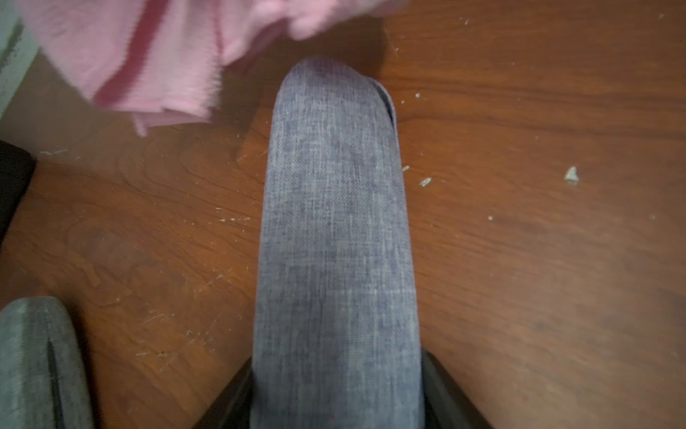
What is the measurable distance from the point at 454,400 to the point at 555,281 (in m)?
0.061

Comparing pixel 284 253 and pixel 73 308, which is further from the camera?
pixel 73 308

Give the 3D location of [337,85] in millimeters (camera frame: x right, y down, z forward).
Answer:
(-3, -57, 119)

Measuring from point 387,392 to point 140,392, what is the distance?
6.20 inches

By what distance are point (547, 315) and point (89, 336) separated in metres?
0.271

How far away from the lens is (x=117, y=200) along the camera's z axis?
20.4 centimetres

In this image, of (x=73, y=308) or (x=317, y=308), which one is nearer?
(x=317, y=308)

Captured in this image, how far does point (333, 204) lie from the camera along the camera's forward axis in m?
0.099

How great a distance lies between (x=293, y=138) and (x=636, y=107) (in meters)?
0.139

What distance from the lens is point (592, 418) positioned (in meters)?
0.083

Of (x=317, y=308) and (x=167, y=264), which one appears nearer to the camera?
(x=317, y=308)

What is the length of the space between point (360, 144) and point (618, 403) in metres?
0.124

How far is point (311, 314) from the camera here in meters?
0.086

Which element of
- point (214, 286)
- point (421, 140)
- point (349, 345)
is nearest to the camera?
point (349, 345)

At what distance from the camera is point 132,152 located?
21.3 centimetres

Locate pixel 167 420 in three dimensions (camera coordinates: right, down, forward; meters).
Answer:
(-0.097, 0.106, 0.138)

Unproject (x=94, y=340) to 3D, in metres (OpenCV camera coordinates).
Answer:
(-0.172, 0.082, 0.173)

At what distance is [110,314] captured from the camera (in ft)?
0.569

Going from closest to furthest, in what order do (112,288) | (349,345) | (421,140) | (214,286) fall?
(349,345), (421,140), (214,286), (112,288)

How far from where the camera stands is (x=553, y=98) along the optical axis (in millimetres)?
111

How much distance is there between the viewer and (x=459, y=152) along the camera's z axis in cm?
11.9

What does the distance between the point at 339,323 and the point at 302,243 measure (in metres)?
0.029

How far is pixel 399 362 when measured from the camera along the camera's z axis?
86 millimetres
